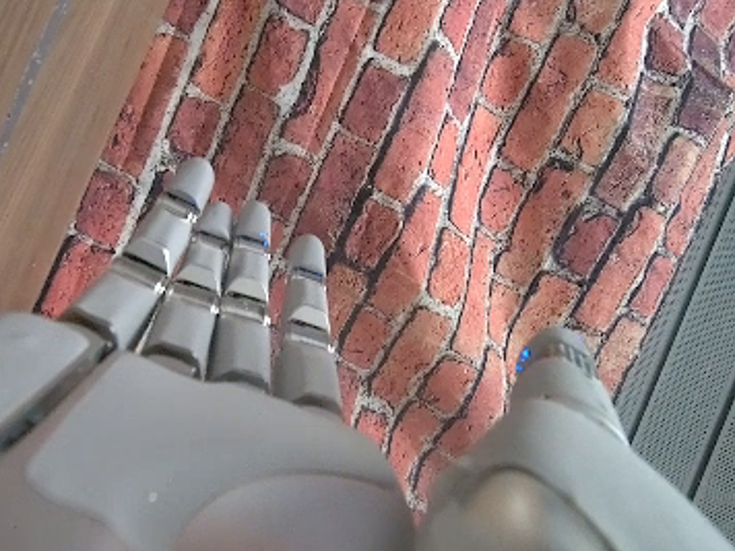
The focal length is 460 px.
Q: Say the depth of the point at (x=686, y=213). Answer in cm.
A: 79.3
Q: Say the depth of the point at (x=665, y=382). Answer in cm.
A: 151.5
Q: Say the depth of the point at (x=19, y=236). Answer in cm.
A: 37.3
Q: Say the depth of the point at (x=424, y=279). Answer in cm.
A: 66.3
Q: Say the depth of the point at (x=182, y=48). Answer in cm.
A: 56.9
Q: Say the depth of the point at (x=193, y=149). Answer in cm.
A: 59.9
